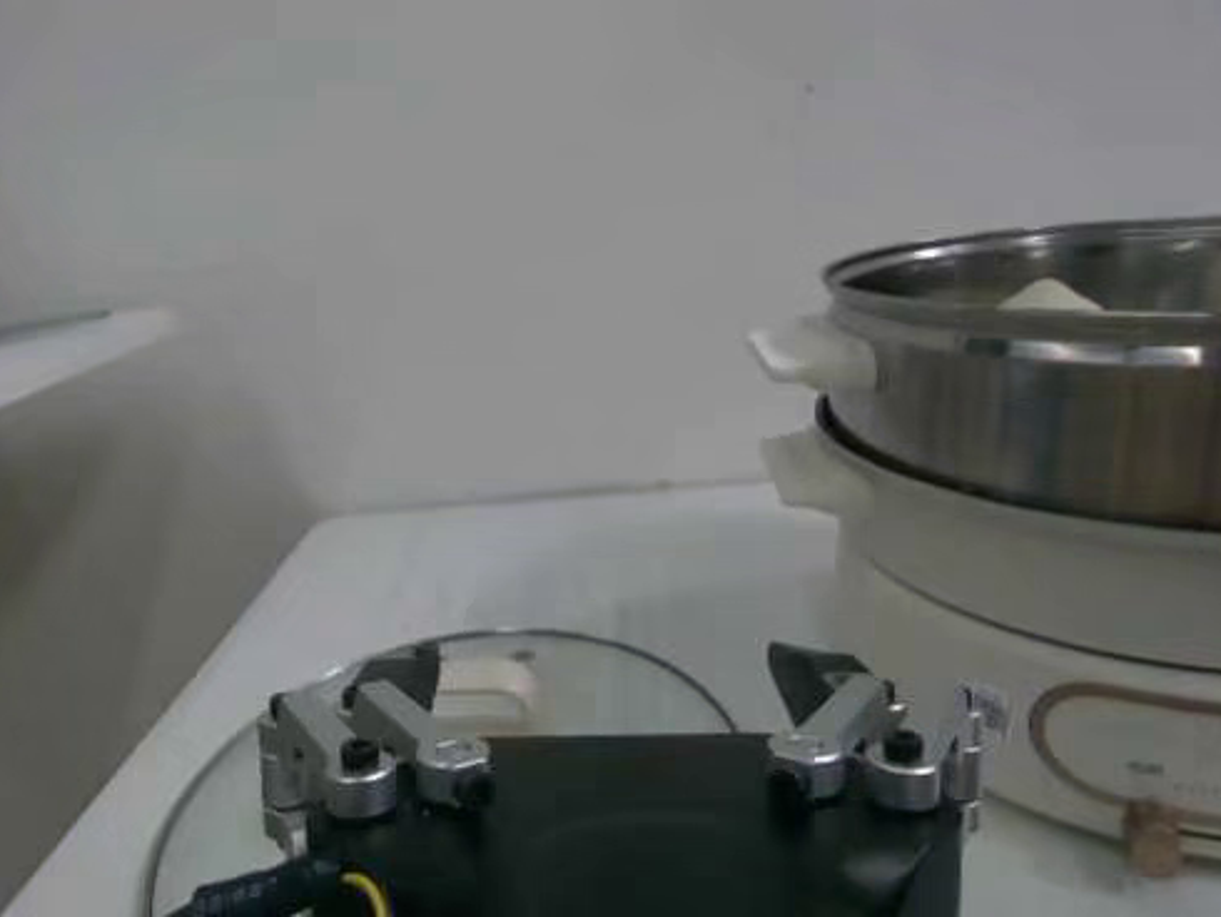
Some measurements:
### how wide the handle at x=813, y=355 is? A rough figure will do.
About 2 inches, judging by the image.

